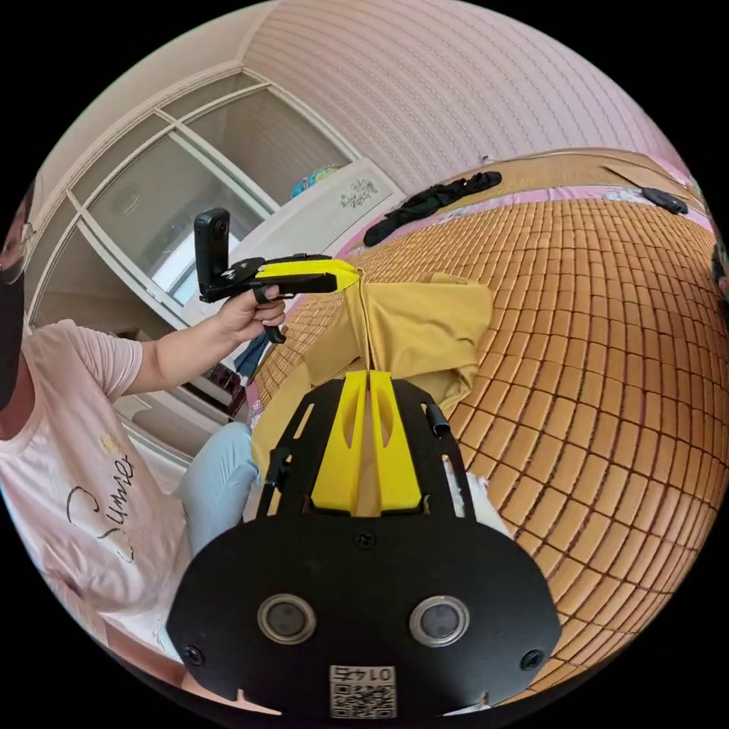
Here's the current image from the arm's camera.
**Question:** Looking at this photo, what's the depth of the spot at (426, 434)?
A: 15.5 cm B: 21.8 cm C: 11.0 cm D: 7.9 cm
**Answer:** D: 7.9 cm

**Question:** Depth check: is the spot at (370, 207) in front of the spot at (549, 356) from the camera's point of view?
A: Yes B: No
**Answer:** B: No

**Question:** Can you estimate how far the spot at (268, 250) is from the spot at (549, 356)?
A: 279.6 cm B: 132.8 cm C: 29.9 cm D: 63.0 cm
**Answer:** B: 132.8 cm

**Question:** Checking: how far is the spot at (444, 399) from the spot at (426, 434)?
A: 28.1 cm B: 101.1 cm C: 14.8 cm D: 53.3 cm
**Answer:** C: 14.8 cm

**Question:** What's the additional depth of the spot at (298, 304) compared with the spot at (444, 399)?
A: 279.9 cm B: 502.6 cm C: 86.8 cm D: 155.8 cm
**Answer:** C: 86.8 cm

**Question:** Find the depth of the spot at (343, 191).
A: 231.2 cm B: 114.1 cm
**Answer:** B: 114.1 cm

